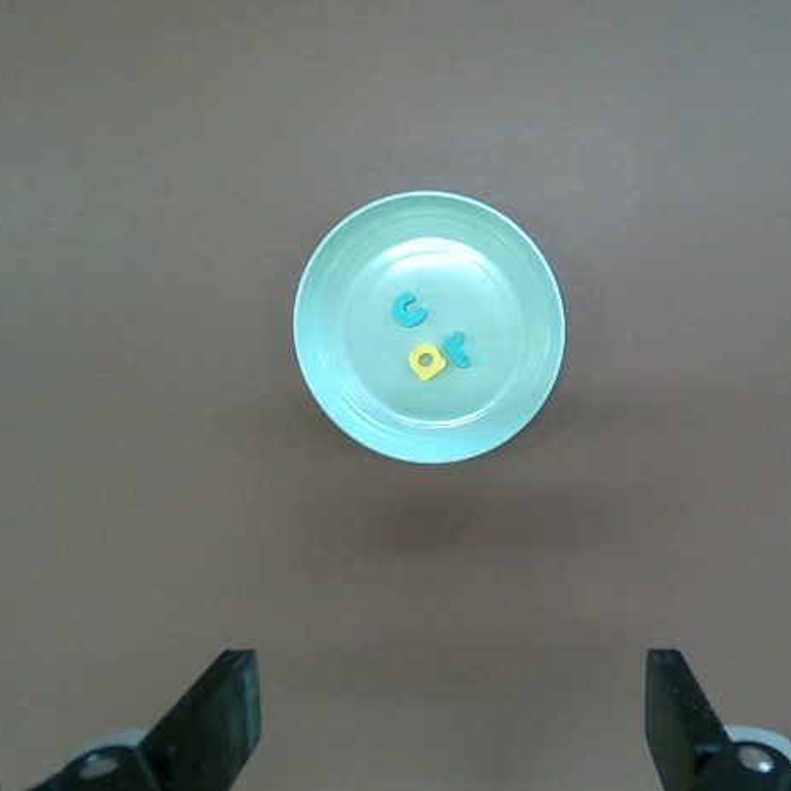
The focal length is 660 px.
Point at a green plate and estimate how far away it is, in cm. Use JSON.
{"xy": [431, 321], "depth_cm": 49.5}
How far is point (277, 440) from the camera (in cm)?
51.9
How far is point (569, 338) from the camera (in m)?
0.50
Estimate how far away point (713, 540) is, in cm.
53.5
